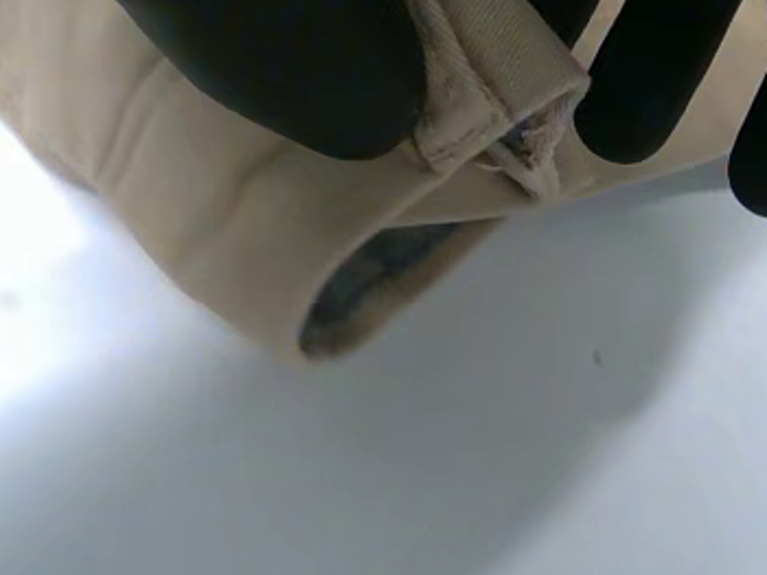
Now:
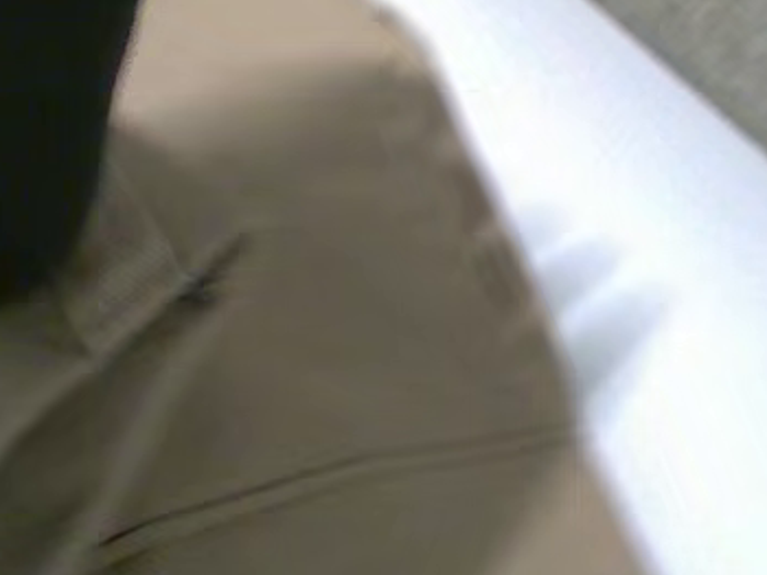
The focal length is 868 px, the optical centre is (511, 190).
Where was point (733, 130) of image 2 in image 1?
out of view
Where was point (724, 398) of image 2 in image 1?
out of view
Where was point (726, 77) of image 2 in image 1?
out of view
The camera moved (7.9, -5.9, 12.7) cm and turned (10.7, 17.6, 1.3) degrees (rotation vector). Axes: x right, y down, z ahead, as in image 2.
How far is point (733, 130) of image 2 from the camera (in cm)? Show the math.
Match in image 1: out of view, so can't triangulate
Depth by eye ~ 56.6 cm
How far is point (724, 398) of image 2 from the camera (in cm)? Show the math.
Match in image 1: out of view, so can't triangulate
Depth by eye ~ 31.5 cm
